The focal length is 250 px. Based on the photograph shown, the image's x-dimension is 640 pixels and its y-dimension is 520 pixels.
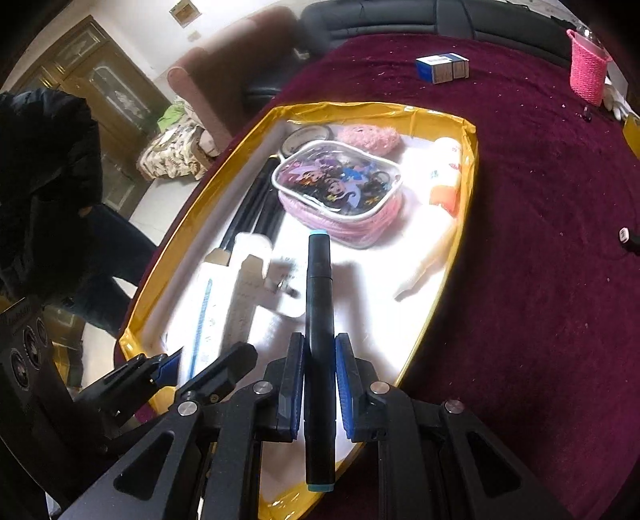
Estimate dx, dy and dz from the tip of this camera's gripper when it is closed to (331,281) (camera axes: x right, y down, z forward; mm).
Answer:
(7, -33, 4)

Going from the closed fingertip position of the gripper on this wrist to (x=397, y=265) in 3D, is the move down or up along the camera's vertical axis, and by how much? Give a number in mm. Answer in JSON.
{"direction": "up", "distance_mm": 43}

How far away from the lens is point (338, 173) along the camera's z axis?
0.557 ft

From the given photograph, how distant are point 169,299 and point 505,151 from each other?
373 mm

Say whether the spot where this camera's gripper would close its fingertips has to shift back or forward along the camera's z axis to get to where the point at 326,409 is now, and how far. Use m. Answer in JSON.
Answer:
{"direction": "back", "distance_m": 0.022}

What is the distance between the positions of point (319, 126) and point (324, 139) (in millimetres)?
26

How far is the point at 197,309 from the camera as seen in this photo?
134 millimetres

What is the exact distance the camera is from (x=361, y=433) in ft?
0.217

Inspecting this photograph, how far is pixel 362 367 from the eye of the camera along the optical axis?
0.094 meters

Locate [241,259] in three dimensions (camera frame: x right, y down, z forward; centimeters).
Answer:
(-4.2, -0.9, 13.5)

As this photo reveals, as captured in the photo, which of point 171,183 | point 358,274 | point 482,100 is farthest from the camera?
point 171,183

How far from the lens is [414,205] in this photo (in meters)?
0.173

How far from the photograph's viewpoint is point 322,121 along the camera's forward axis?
22.8 centimetres

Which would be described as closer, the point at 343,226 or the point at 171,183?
the point at 343,226

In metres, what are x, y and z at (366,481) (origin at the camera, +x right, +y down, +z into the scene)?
(0.033, 0.132, 0.115)

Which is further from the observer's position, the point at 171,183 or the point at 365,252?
the point at 171,183

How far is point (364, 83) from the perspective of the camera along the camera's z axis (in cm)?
27.9

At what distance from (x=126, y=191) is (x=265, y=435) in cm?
318.0

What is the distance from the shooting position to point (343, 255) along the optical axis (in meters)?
0.180

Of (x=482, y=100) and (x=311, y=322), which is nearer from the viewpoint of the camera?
(x=311, y=322)

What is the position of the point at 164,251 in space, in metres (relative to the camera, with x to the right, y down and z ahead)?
(-0.145, -0.024, 0.204)

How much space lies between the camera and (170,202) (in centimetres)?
185.2

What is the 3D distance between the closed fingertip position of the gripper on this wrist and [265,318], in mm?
67

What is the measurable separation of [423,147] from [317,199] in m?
0.117

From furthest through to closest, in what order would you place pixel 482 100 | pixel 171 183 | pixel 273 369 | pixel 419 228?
pixel 171 183 → pixel 482 100 → pixel 419 228 → pixel 273 369

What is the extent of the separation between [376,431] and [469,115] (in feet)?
1.005

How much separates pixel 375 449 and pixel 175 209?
2141mm
